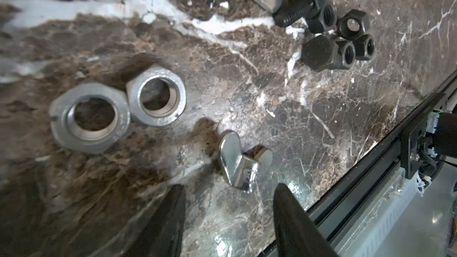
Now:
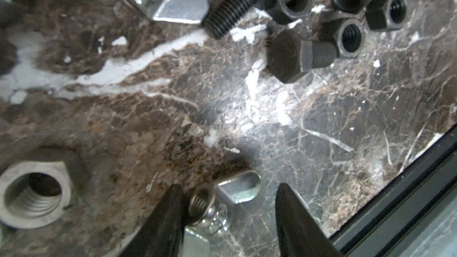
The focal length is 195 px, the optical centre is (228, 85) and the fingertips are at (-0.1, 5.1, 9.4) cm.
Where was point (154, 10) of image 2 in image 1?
out of view
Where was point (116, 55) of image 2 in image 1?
[220, 14]
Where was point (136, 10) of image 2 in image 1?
out of view
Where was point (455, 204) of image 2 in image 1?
[380, 195]
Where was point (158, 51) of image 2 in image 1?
[244, 21]
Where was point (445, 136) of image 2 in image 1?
[378, 144]
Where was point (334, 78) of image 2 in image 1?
[331, 82]
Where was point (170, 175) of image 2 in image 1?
[230, 120]
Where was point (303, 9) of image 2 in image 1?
[331, 26]
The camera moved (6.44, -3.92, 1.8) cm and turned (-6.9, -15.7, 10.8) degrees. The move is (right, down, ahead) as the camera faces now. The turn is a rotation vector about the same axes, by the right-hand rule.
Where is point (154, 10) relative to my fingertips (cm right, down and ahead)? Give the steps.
Match in image 1: out of view, so can't triangulate
Estimated depth ≈ 7.7 cm
Right of the camera ≈ -3.0 cm
Down from the camera ≈ -2.8 cm
Offset = (right, down, depth) - fingertips = (-3.0, -2.8, 7.7) - (-0.1, 5.1, 9.4) = (-2.9, -7.9, -1.7) cm
Between the fingers? no
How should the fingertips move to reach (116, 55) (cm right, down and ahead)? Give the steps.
Match in image 1: (220, 14)
Lens distortion: small
Corrected for the turn = (220, 14) rotated by (6.9, 15.7, -10.8) degrees = (258, -18)
Shift in x = 258 - 116 = 142 px
Pixels from centre = 258 - 228 = 30 px
Depth = (focal length * move right - pixels from centre * move ahead) / shift = (195 * 6.44 - 30 * 1.8) / 142 = (1255.8 - 54) / 142 = 1201.8 / 142 = 8.5 cm
Right of the camera = (x - centre x) * depth / focal length = (116 - 228) * 8.5 / 195 = -4.9 cm
Down from the camera = (y - centre y) * depth / focal length = (55 - 85) * 8.5 / 195 = -1.3 cm
Offset = (right, down, depth) - fingertips = (-4.9, -1.3, 8.5) - (-0.1, 5.1, 9.4) = (-4.8, -6.4, -0.9) cm
Between the fingers? no
